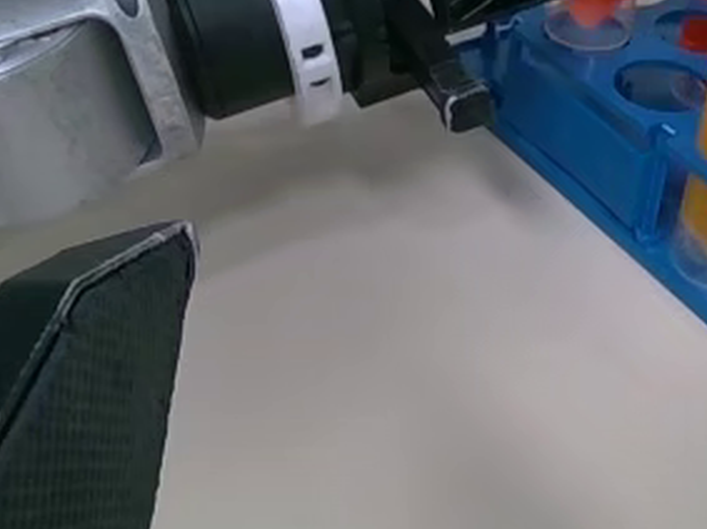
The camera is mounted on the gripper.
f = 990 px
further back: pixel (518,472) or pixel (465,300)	pixel (465,300)
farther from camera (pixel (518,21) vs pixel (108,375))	pixel (518,21)
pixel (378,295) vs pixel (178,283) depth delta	177 millimeters
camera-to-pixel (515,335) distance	265 millimeters
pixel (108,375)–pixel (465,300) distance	200 millimeters
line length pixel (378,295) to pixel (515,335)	39 millimeters
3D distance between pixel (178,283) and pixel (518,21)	229 millimeters
